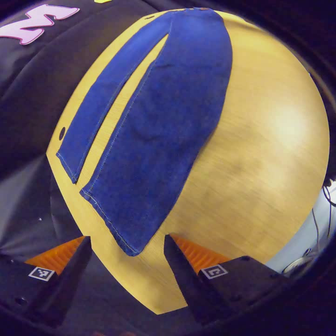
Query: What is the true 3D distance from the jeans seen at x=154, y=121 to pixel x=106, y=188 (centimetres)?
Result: 14.4 cm.
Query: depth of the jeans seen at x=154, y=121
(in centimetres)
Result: 20.3 cm.
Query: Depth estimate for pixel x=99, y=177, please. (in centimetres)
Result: 24.2 cm.
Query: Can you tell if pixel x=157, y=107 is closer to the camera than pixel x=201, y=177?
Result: No.
